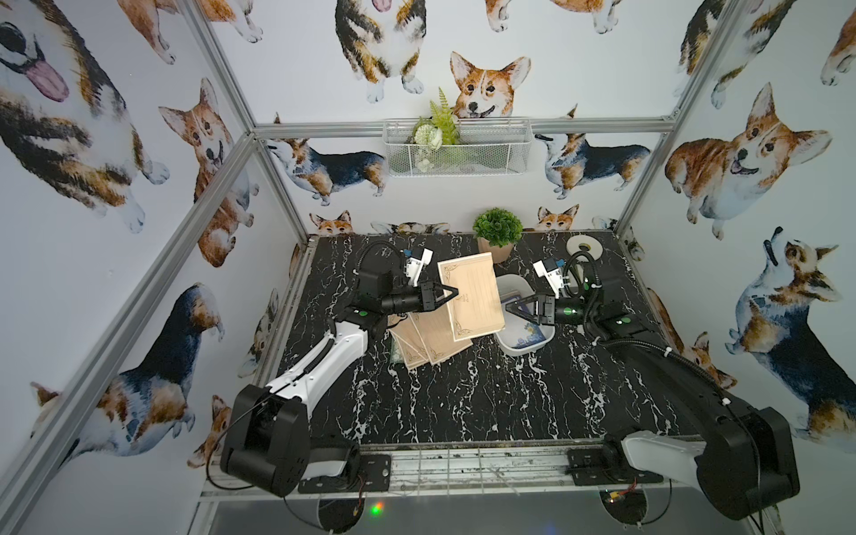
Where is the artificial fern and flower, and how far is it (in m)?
(431, 133), 0.831 m
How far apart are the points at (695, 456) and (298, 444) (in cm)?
56.4
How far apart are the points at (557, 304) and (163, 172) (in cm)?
82.7
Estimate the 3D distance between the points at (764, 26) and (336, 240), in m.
1.275
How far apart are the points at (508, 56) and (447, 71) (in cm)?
15.6
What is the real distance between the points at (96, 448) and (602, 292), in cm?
86.8
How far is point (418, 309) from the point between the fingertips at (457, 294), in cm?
10.5
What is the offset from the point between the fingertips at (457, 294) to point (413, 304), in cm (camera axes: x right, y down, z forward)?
-9.5, 1.5, -6.5
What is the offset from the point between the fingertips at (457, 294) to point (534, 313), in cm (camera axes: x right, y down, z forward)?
15.4, 3.1, -8.7
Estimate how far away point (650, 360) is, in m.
0.537
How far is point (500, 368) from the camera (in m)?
0.914
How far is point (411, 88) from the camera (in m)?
0.884
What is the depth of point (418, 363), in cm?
91.7
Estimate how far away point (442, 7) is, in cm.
75.2
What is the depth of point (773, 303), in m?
0.699
